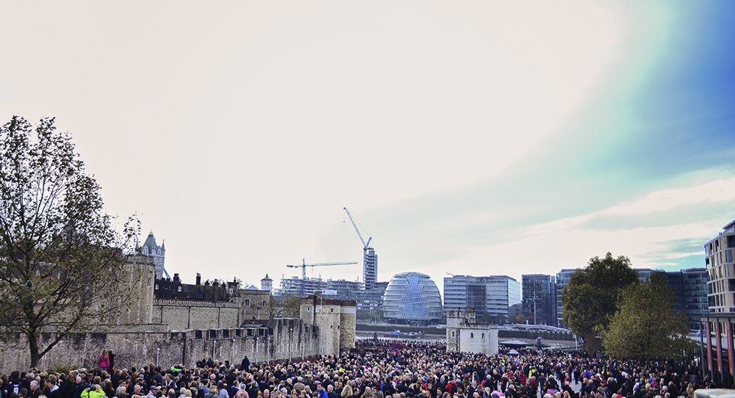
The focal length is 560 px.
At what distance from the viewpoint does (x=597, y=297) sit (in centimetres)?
6562

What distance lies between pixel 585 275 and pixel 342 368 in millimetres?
47865

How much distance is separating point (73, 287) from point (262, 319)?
54.1 m

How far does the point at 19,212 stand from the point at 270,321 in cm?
3603

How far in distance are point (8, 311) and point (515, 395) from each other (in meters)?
19.1

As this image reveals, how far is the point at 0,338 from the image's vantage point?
22.0 metres

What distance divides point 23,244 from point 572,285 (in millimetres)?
60085

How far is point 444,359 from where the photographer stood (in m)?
47.2

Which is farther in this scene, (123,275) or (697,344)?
(697,344)

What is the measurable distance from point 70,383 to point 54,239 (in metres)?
8.78

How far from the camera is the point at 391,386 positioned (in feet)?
66.9

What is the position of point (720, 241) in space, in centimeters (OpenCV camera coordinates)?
(4450, 542, 7119)

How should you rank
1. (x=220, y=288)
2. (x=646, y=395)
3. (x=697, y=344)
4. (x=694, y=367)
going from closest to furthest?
(x=646, y=395)
(x=694, y=367)
(x=697, y=344)
(x=220, y=288)

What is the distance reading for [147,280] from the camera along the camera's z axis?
50344 mm

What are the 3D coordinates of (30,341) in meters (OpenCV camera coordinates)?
(-13.25, 5.59, 22.22)

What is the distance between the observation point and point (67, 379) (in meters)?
15.4

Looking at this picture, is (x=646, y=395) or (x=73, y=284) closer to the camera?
(x=646, y=395)

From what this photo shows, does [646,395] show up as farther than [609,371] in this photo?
No

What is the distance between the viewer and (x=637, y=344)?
46.4 m

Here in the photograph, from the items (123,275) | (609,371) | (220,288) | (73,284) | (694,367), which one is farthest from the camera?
(220,288)

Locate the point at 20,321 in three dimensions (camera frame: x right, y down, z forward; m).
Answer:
(-13.91, 4.93, 22.62)

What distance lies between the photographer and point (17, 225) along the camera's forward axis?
21.8 metres

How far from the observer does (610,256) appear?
67.8m
